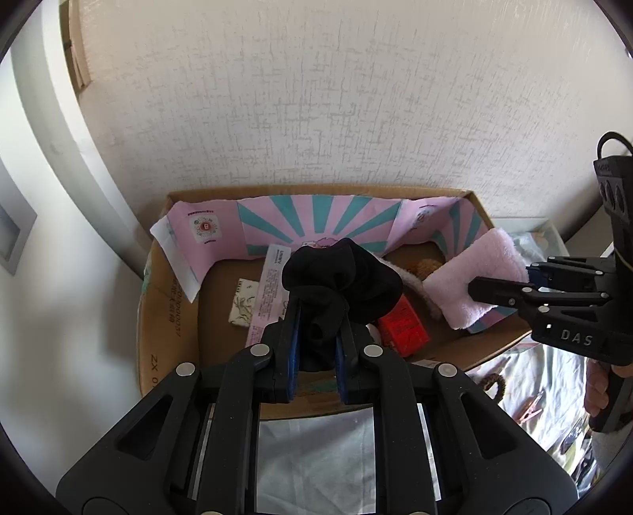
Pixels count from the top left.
Where in the image do you see a pink cloth, and how far from the camera (in inches)?
(x=486, y=259), 6 inches
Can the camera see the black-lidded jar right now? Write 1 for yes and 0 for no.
0
Locate a black scrunchie with one point.
(x=340, y=277)
Tell me the distance from the viewpoint to pixel (x=410, y=370). [inches] Roughly is fine.
3 inches
Give the pixel coordinates of a red packet.
(x=404, y=325)
What is the depth value of the long pink packet? [inches] Roughly is fine.
9 inches
